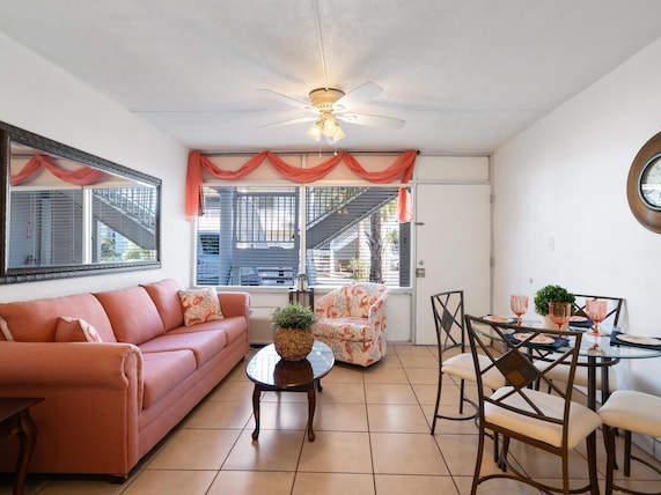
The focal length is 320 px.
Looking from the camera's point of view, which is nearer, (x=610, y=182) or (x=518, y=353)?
(x=518, y=353)

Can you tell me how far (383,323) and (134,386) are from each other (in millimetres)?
2484

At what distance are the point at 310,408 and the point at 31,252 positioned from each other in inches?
85.6

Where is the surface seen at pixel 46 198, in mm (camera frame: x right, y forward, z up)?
(-2026, 2388, 352)

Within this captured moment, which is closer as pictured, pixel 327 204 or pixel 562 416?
pixel 562 416

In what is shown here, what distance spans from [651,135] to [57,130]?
13.4 feet

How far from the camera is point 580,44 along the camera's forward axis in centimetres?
201

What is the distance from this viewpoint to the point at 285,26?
1925 mm

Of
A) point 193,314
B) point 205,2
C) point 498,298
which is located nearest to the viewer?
point 205,2

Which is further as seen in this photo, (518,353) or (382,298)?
(382,298)

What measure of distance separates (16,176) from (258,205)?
256 centimetres

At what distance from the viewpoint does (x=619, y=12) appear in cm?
174

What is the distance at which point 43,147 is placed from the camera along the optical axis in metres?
2.34

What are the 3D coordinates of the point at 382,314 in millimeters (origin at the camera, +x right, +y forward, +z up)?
(590, 3608, -747)

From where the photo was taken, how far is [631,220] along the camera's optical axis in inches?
83.7

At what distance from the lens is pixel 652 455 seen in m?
1.94

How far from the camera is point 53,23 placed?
1991 mm

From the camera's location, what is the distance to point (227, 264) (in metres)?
4.53

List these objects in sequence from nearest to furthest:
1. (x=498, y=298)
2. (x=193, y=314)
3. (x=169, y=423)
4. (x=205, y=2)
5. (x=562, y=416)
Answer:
(x=562, y=416), (x=205, y=2), (x=169, y=423), (x=193, y=314), (x=498, y=298)

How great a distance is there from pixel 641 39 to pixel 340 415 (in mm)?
3234

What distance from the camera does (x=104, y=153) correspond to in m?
2.92

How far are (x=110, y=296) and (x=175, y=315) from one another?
70 centimetres

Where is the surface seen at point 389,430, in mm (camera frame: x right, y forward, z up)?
(419, 2260, -1290)
